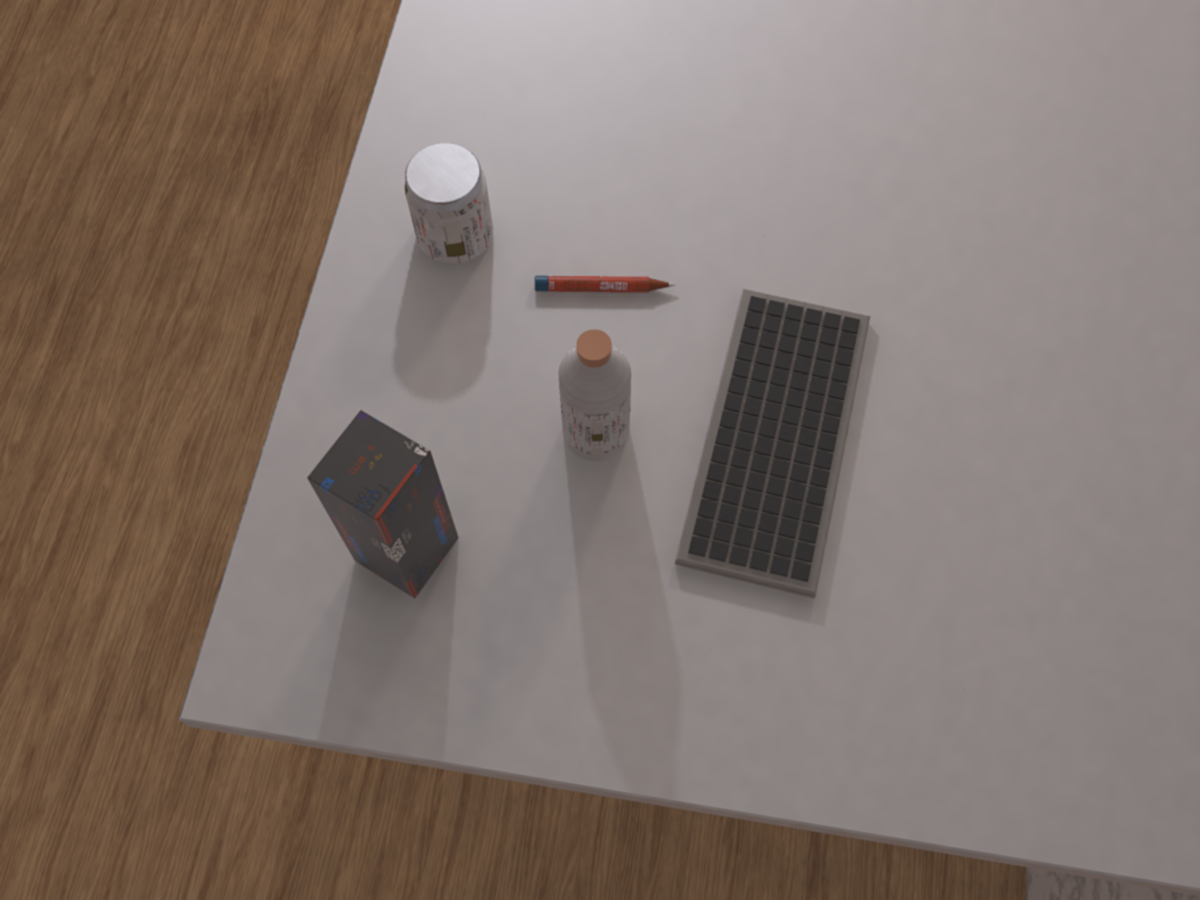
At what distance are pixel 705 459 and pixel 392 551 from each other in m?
0.319

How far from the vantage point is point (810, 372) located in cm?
117.5

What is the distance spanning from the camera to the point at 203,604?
77.81 inches

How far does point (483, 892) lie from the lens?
1.786m

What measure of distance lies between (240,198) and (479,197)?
1.298 m

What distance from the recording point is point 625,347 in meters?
1.204

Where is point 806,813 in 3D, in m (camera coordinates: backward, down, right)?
(-1.014, 0.307, 0.174)

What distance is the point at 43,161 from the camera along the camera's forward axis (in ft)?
7.737

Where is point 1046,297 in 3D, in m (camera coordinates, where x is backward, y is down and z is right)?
(-1.225, -0.155, 0.455)

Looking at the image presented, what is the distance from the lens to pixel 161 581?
1.994 metres

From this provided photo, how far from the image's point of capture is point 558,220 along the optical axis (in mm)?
1269

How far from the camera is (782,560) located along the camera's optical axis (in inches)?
42.94

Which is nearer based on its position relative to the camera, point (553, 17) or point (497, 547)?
point (497, 547)

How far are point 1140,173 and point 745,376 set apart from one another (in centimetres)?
50.6

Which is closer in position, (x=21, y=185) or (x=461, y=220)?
(x=461, y=220)

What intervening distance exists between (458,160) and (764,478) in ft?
1.405

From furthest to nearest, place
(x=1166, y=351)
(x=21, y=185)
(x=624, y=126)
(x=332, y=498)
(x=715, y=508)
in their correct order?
(x=21, y=185)
(x=624, y=126)
(x=1166, y=351)
(x=715, y=508)
(x=332, y=498)
